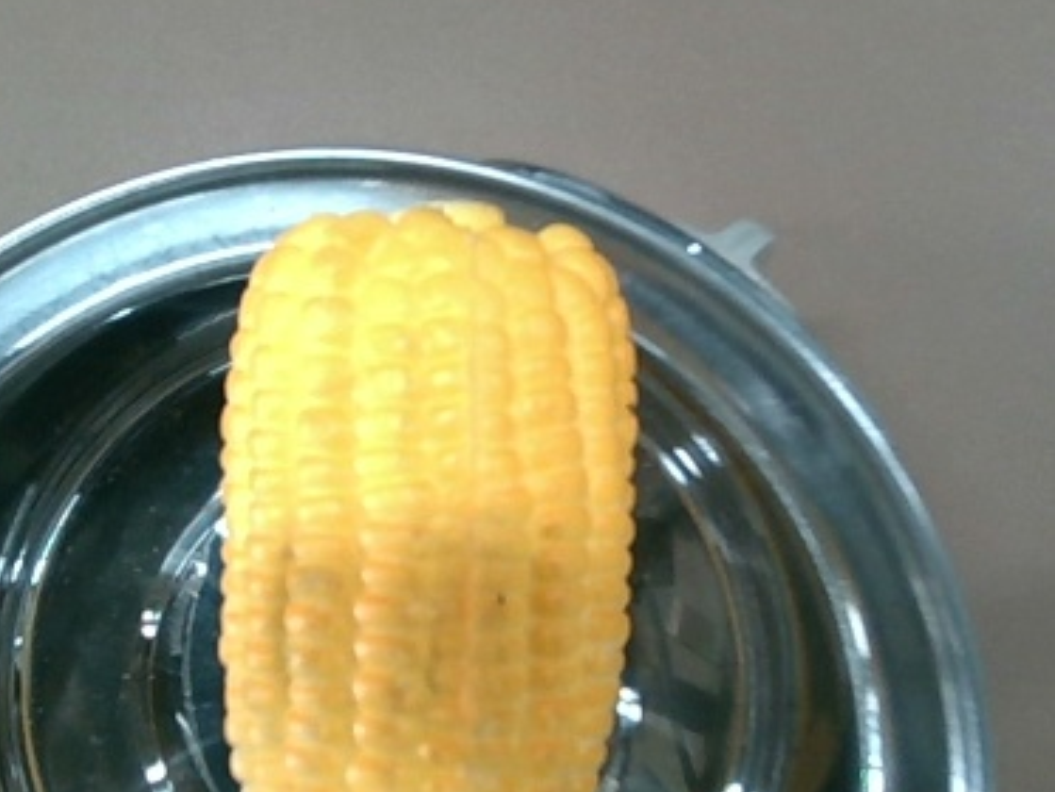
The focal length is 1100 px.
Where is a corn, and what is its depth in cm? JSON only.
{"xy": [428, 584], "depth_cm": 11.8}
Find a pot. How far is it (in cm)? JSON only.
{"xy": [929, 643], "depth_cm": 19.4}
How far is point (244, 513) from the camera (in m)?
0.123
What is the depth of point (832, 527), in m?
0.198
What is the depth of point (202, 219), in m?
0.197
